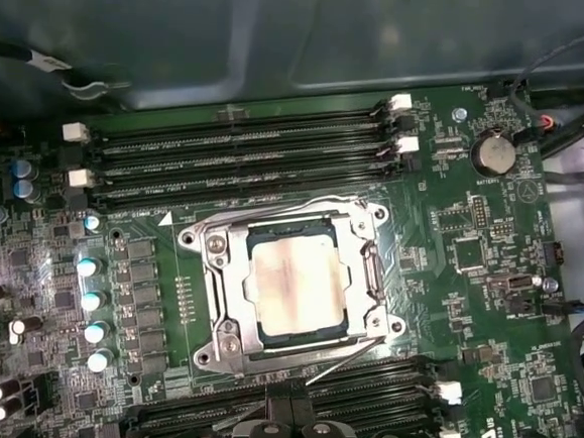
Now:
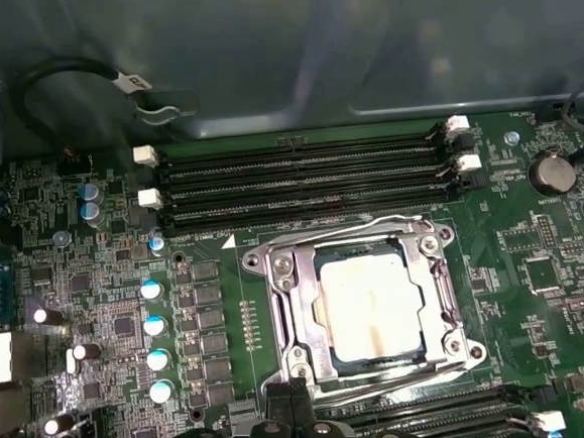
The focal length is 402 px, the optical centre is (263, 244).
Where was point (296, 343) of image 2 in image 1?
[226, 318]
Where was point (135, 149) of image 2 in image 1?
[65, 127]
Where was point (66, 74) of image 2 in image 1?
out of view
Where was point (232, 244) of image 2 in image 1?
[169, 221]
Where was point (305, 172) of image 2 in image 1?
[244, 148]
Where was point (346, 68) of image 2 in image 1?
[280, 47]
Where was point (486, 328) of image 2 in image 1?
[409, 304]
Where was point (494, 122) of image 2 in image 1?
[444, 97]
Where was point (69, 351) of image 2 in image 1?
[10, 325]
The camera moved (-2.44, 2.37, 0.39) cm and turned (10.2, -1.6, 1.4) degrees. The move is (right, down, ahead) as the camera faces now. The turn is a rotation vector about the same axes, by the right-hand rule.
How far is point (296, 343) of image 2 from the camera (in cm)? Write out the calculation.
In image 1: (226, 318)
Lens distortion: small
Corrected for the turn = (226, 318) rotated by (-10.2, 1.6, -1.4) degrees = (239, 396)
Disparity in x = 239 - 296 = -57 px
Pixels from centre = 239 - 263 = -24 px
Depth = (focal length × move right - pixels from centre × move ahead) / disparity = (402 × (-2.44) - (-24) × 0.39) / (-57) = (-980.88 - (-9.36)) / (-57) = -971.52 / (-57) = 17.0 cm
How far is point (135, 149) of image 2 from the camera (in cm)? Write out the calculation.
In image 1: (65, 127)
Lens distortion: small
Corrected for the turn = (65, 127) rotated by (-10.2, 1.6, -1.4) degrees = (83, 207)
Disparity in y = 207 - 149 = 58 px
Pixels from centre = 207 - 244 = -37 px
Depth = (focal length × move down - pixels from centre × move ahead) / disparity = (402 × 2.37 - (-37) × 0.39) / 58 = (952.74 - (-14.43)) / 58 = 967.17 / 58 = 16.7 cm
